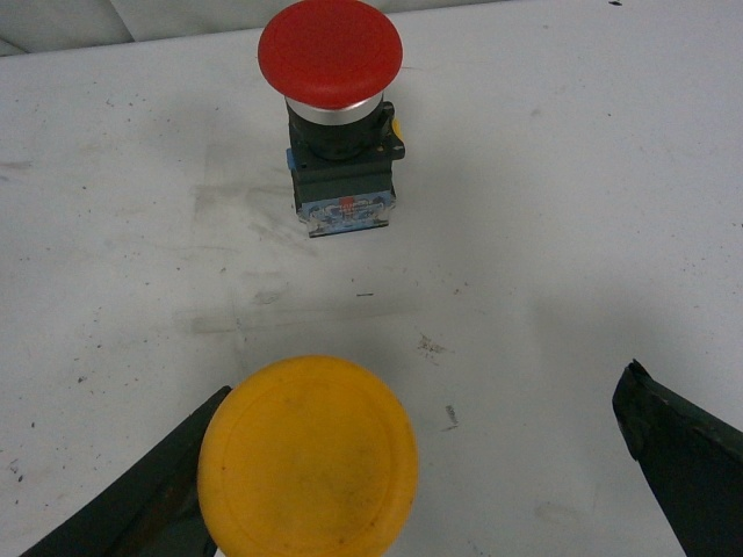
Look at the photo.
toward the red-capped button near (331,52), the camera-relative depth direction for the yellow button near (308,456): farther
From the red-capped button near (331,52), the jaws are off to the right as seen in the photo.
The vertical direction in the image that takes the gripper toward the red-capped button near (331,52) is up.
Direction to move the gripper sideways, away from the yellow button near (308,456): right.
